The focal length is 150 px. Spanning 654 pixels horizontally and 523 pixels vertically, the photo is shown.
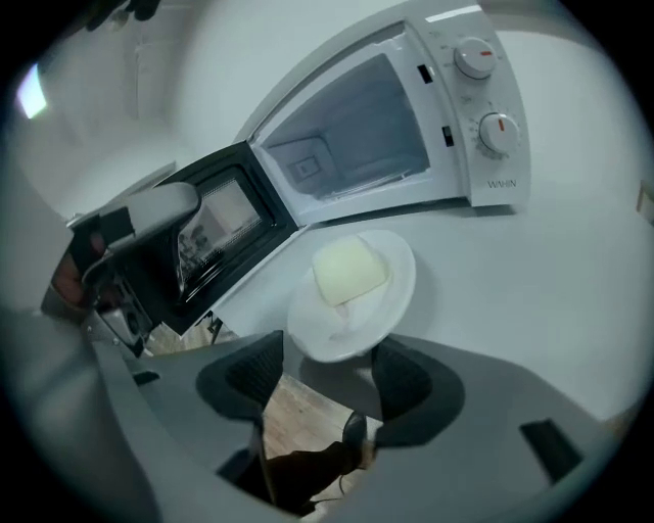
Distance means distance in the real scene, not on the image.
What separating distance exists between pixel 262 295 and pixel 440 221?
11.51 inches

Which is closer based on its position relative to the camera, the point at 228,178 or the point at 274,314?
the point at 274,314

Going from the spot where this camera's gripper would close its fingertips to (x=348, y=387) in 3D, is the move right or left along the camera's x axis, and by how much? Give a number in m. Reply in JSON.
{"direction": "right", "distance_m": 0.022}

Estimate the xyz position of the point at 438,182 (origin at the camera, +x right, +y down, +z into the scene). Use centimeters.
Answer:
(15.1, -10.3, 16.9)

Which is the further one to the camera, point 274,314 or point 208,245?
point 208,245

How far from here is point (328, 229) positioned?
325mm

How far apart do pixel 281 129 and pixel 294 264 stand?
0.26m

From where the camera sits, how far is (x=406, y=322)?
0.11 m

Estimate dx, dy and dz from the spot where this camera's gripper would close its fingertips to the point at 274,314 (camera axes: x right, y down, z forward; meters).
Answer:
(-0.063, 0.020, 0.084)

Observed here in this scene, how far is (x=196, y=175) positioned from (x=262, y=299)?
0.25 metres

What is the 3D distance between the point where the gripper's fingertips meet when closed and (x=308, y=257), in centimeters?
17.4

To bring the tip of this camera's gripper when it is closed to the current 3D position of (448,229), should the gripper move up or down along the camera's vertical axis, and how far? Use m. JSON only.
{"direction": "up", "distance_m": 0.090}

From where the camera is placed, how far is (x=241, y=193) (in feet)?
0.91

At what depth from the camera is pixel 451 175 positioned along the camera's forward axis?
153 mm

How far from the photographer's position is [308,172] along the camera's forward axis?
1.340 feet

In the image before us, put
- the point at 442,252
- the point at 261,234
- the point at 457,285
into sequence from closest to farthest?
1. the point at 457,285
2. the point at 442,252
3. the point at 261,234

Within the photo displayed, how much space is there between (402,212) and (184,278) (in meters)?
0.40

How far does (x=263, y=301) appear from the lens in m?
0.23

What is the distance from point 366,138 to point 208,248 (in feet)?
1.61

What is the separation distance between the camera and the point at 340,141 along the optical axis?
1.365ft

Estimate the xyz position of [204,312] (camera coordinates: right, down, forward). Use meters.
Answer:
(-0.223, 0.097, 0.229)

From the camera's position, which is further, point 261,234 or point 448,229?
point 261,234

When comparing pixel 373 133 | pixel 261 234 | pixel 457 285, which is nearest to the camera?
pixel 457 285

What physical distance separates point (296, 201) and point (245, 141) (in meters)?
0.17

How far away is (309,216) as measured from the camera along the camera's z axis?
0.34 metres

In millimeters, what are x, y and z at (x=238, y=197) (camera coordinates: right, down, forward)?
(-179, -124, 275)

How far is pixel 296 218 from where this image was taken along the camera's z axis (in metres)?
0.36
